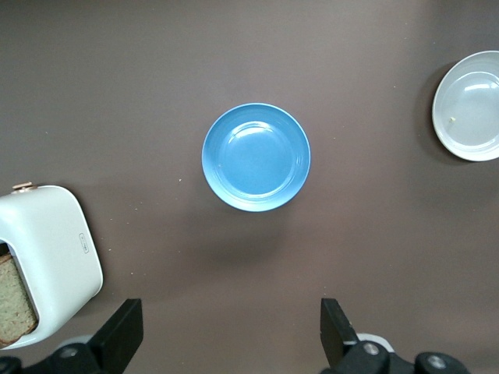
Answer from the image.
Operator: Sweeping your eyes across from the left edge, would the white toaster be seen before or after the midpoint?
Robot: before
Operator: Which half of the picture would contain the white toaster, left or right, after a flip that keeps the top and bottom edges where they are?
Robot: right
